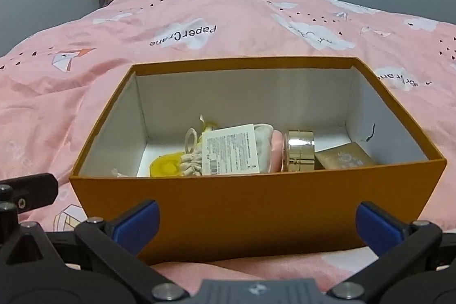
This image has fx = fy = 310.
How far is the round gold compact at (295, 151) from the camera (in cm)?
31.0
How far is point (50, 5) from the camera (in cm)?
142.5
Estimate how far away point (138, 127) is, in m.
0.378
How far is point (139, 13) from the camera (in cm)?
78.5
